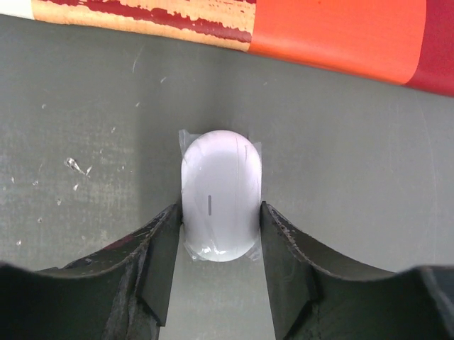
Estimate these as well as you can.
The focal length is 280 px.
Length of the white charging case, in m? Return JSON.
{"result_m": 0.067}

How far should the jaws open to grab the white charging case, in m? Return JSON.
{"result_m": 0.040}

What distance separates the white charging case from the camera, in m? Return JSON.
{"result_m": 0.135}

